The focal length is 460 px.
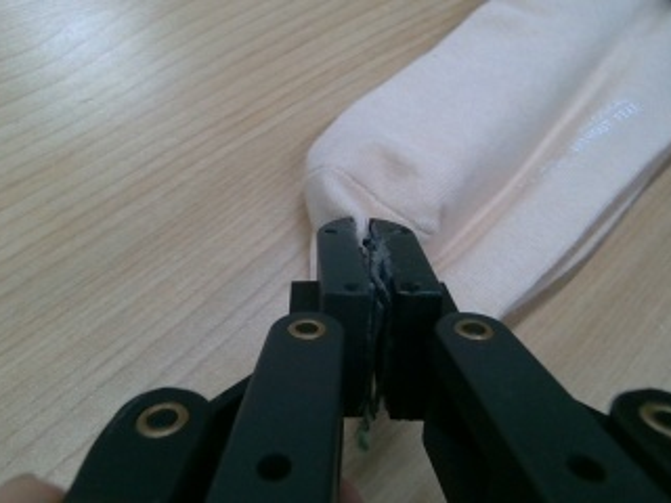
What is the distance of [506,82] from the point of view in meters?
0.13

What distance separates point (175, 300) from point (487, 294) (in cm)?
7.4

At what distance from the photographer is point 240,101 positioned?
0.469 ft

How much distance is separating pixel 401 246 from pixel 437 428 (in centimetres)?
3.3

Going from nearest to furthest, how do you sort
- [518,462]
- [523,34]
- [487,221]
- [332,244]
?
[518,462] < [332,244] < [487,221] < [523,34]

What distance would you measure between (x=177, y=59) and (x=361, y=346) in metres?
0.12

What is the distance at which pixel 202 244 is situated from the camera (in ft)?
0.39

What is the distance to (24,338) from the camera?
0.10 metres

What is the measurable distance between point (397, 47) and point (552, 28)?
0.05 metres

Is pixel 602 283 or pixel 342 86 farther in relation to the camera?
pixel 342 86

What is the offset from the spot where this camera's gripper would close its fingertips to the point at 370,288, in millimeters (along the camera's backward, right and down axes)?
(35, 1, -1)

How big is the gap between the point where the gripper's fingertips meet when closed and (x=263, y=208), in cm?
3.4

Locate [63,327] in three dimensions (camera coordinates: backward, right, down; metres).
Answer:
(-0.104, -0.064, 0.018)

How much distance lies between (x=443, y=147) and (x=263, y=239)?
5.1cm

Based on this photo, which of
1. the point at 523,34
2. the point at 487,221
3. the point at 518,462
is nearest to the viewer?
the point at 518,462

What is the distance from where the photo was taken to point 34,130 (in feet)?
0.42

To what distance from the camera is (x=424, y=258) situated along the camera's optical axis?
0.273 ft

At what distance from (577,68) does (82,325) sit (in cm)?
16.0

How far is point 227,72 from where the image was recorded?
148 millimetres

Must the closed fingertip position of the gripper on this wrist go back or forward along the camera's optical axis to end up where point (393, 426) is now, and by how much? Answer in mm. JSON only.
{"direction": "back", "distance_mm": 18}

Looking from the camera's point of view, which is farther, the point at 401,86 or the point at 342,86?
the point at 342,86

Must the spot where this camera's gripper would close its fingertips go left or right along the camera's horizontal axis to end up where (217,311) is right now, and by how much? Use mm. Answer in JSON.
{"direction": "left", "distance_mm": 34}

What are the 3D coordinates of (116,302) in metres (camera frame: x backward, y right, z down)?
(-0.108, -0.053, 0.012)

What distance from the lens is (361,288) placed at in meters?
0.08

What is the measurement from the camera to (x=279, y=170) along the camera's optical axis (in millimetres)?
132

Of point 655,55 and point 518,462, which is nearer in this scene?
point 518,462

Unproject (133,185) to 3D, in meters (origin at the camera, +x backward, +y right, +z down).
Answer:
(-0.124, -0.056, -0.018)
